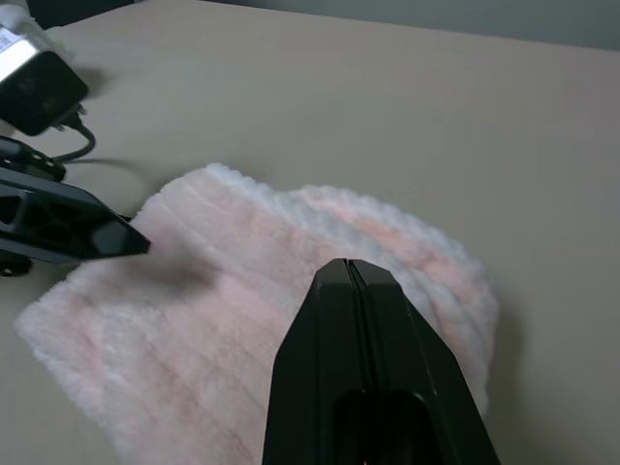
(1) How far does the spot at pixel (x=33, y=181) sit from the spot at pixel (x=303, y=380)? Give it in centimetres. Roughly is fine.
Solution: My estimate is 13 centimetres.
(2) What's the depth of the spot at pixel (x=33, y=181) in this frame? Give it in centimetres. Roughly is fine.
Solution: I'd say 14 centimetres.
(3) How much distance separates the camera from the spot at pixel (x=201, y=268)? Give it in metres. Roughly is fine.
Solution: Its depth is about 0.15 metres.
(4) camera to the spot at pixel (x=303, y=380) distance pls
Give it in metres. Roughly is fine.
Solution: The spot at pixel (x=303, y=380) sits about 0.06 metres away.
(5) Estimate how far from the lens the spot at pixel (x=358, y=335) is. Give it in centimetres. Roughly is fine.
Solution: About 7 centimetres.
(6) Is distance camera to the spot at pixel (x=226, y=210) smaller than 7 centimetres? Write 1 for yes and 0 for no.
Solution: 0
